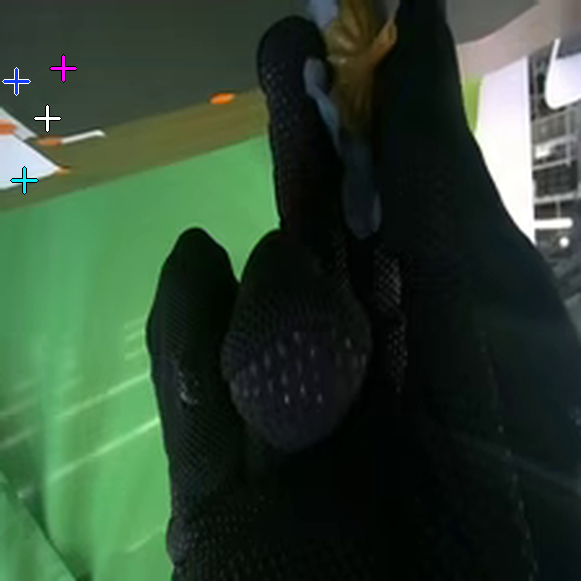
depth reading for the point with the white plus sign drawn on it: 0.159 meters
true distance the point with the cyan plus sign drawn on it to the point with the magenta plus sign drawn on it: 0.110 meters
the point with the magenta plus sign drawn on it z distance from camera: 0.135 meters
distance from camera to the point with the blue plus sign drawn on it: 0.134 meters
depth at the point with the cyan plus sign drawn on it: 0.205 meters
